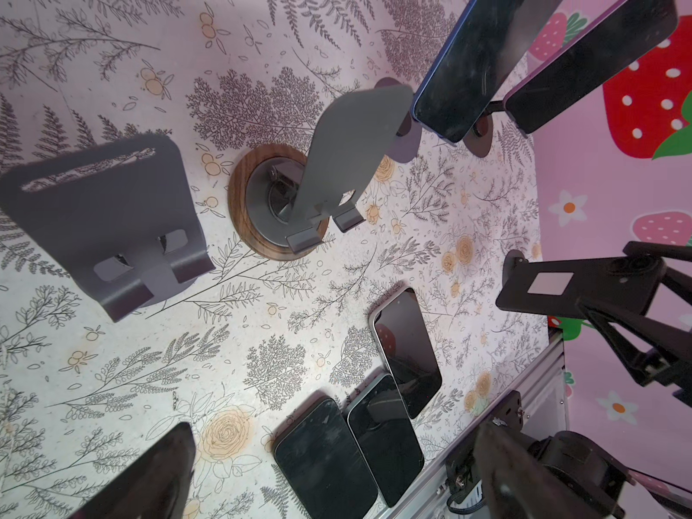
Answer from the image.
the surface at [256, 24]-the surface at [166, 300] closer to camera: the surface at [166, 300]
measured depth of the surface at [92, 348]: 18.4cm
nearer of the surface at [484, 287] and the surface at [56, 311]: the surface at [56, 311]
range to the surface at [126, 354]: 19.4cm
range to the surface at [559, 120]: 55.8cm
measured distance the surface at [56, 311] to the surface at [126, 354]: 4.7cm
